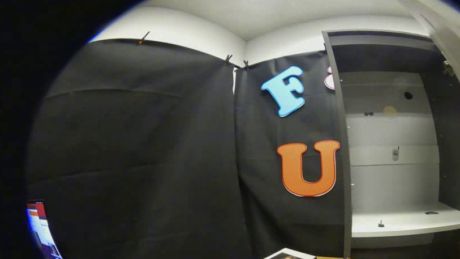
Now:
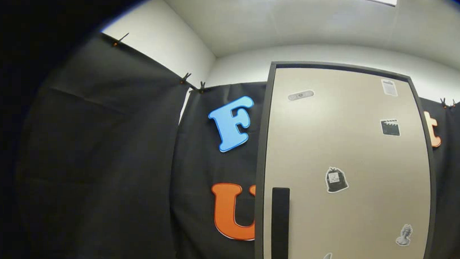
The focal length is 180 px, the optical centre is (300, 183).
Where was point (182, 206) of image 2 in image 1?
[250, 171]
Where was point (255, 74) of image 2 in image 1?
[293, 47]
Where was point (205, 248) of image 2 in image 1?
[274, 210]
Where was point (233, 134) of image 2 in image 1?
[289, 99]
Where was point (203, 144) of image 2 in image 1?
[262, 112]
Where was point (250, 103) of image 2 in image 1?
[300, 72]
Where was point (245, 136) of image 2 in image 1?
[301, 100]
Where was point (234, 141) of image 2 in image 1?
[292, 106]
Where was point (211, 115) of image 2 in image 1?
[263, 86]
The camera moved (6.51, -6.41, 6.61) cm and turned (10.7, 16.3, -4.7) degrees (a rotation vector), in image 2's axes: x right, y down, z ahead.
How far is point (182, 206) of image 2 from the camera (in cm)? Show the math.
In image 1: (250, 171)
Lens distortion: too large to triangulate
Depth by eye ≈ 75.3 cm
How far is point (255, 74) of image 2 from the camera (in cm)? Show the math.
In image 1: (293, 47)
Lens distortion: too large to triangulate
Depth by eye ≈ 113.4 cm
